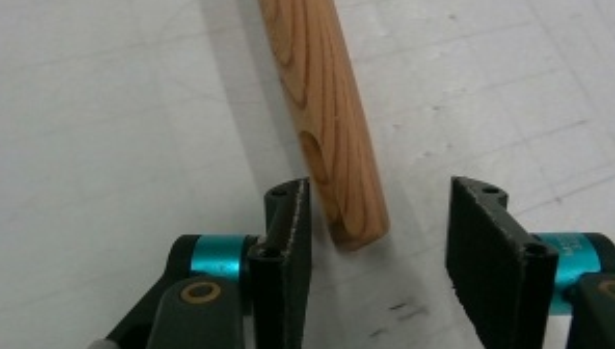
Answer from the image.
[INFO] distance camera to the spot at (250,38) (centimeters): 13.2
[INFO] distance camera to the spot at (123,111) (centimeters): 11.8
[INFO] distance camera to the spot at (146,190) (centimeters): 11.0
[INFO] distance camera to the spot at (418,271) (centimeters): 11.0
[INFO] distance camera to the spot at (59,308) (centimeters): 9.7
